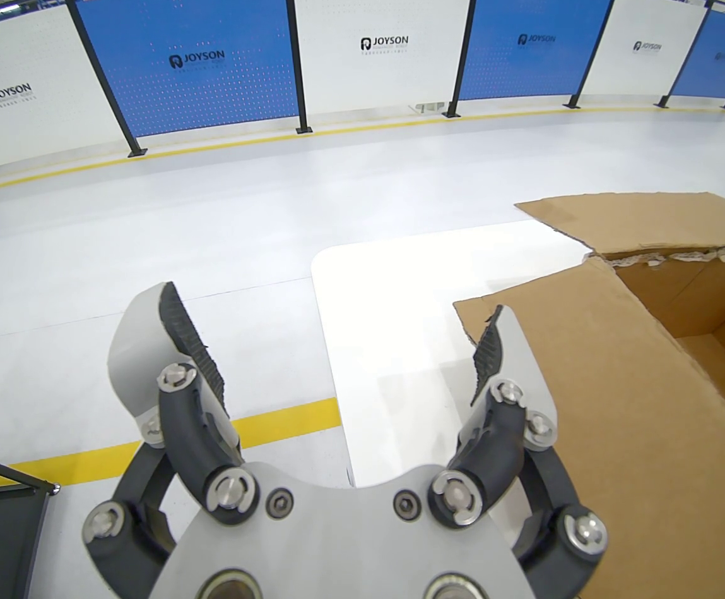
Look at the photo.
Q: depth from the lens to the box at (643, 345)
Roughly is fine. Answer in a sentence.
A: The box at (643, 345) has a depth from the camera of 18 cm.
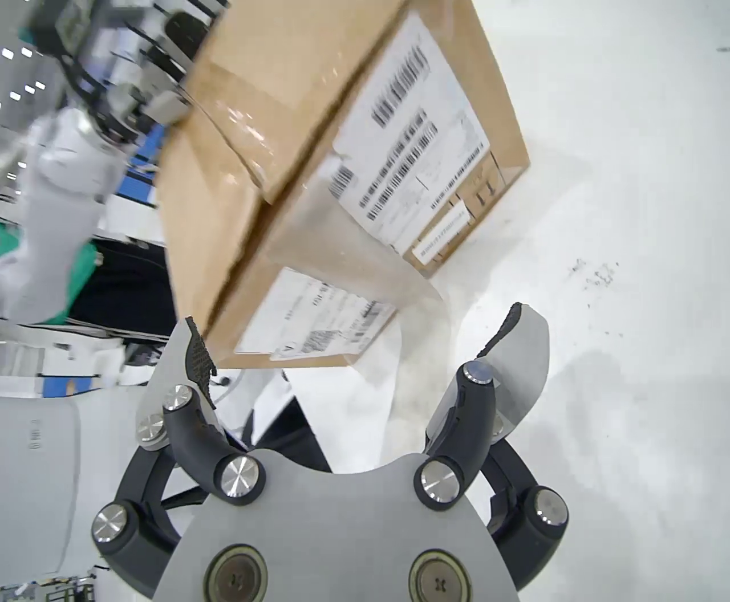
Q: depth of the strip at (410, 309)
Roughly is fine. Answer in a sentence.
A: The strip at (410, 309) has a depth from the camera of 25 cm.
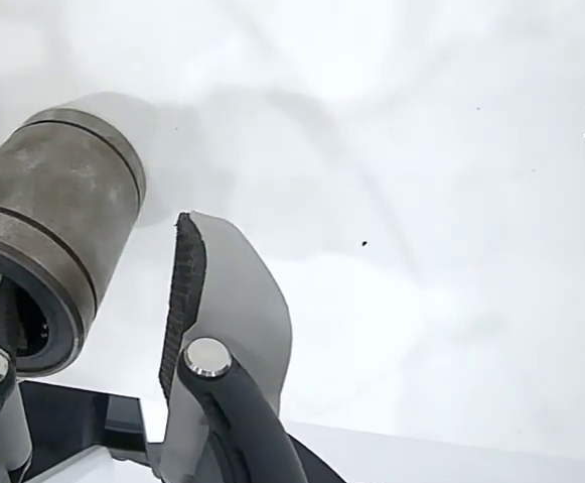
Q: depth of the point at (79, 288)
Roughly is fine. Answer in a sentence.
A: The point at (79, 288) has a depth from the camera of 11 cm.
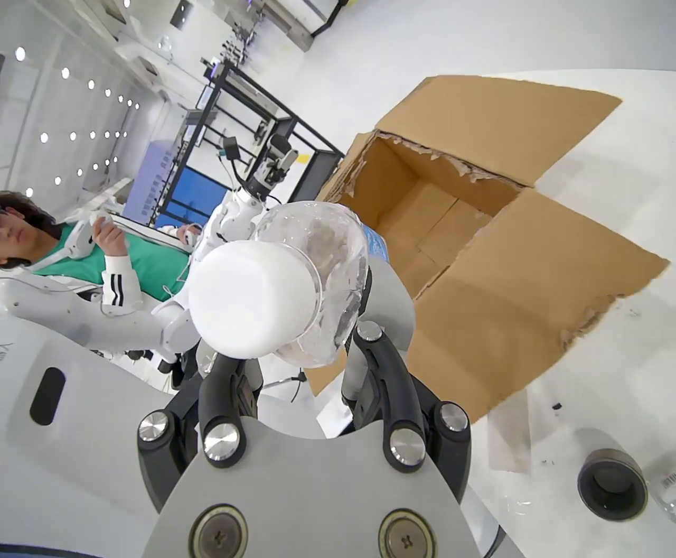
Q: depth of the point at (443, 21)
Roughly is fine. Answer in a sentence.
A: The point at (443, 21) has a depth from the camera of 169 cm.
